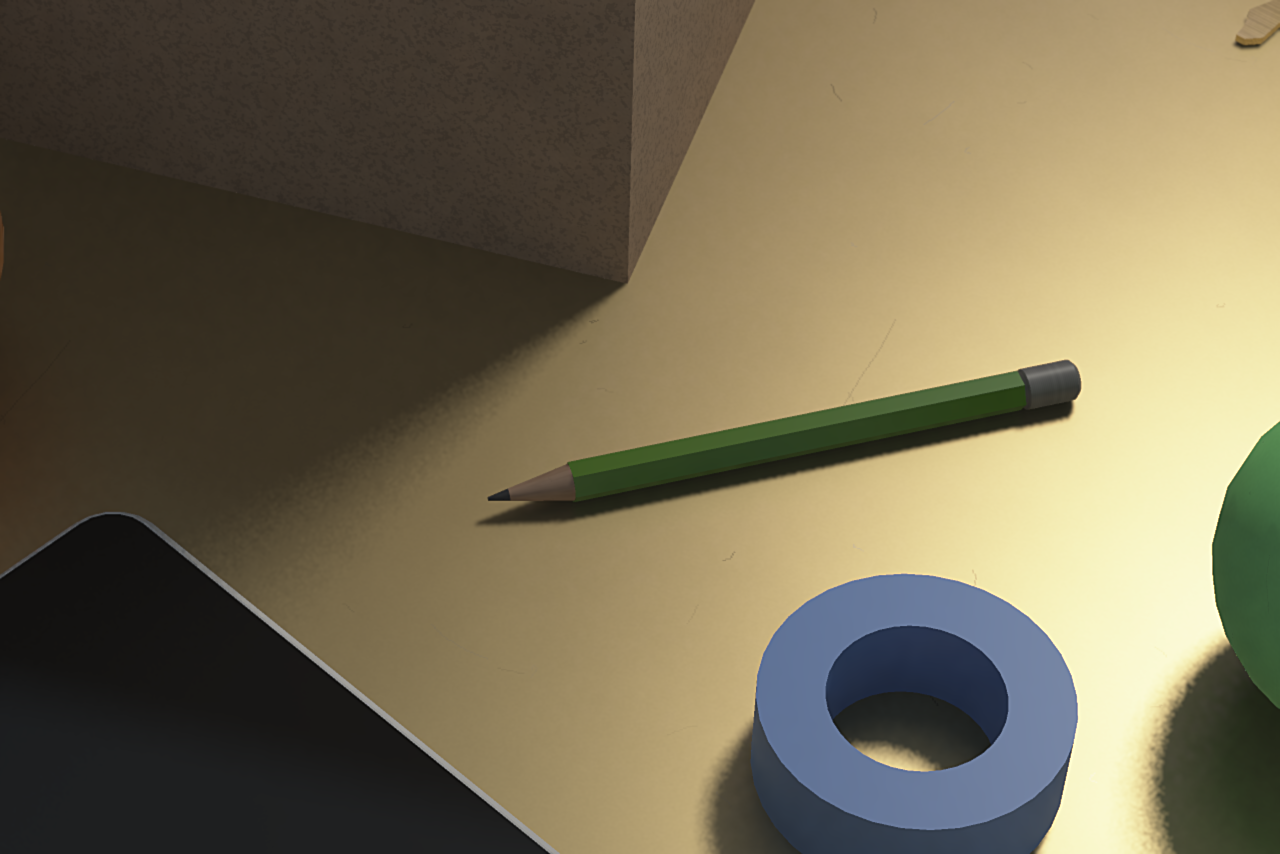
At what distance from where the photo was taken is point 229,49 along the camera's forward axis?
59.6 centimetres

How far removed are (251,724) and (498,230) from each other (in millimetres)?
135

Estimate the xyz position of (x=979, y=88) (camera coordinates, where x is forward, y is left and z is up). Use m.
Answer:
(0.654, -0.075, 0.075)

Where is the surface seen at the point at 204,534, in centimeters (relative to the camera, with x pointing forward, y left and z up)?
(56.0, 8.3, -2.0)

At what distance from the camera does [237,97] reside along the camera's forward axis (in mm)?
605

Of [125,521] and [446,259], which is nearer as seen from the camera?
[125,521]

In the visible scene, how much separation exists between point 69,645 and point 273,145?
0.426 ft

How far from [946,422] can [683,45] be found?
0.097 meters

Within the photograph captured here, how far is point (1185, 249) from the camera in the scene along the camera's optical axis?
62.0cm

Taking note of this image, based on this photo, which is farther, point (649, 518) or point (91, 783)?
point (649, 518)

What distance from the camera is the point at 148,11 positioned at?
59.6 centimetres

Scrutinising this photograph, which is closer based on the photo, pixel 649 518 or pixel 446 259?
pixel 649 518

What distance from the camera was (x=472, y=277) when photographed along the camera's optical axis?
610 mm

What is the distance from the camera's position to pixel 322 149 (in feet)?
1.997

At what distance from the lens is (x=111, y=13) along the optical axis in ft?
1.966

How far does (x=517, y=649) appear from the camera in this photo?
0.543 metres

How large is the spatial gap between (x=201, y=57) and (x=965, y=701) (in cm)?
20.5
